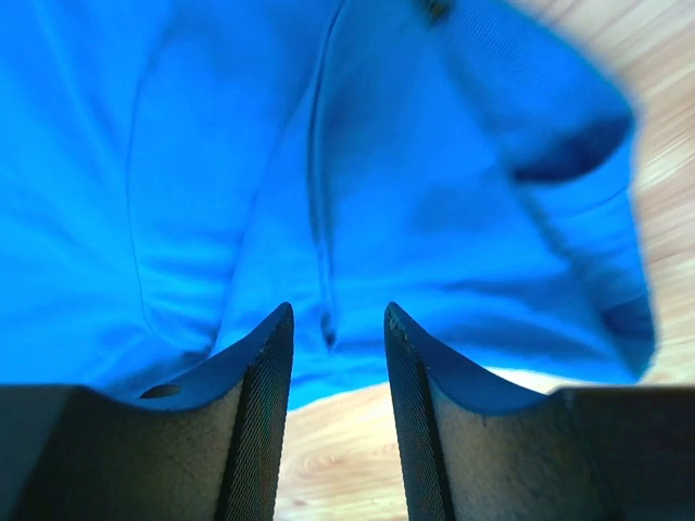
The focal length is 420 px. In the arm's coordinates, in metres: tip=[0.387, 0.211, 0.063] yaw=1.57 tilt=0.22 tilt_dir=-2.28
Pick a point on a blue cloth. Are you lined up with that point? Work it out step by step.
Blue cloth: at (215, 162)
Spot straight below the gripper: (355, 250)
Offset right in the image ≈ -0.055 m
Offset up in the image ≈ 0.037 m
Image right, in the arm's axes = (cos(yaw), sin(yaw)) = (cos(1.57), sin(1.57)) = (0.001, 1.000)
Image up, in the arm's axes = (-sin(yaw), cos(yaw)) = (-1.000, 0.001)
Move = offset right × image right + offset up × image up = -0.055 × (0.001, 1.000) + 0.037 × (-1.000, 0.001) = (-0.037, -0.055) m
New position = tip + move = (0.387, 0.211) + (-0.037, -0.055) = (0.350, 0.156) m
Length of the move = √((-0.037)² + (-0.055)²) = 0.066 m
Lined up (within 0.02 m)? 0.066 ≥ 0.02, so no
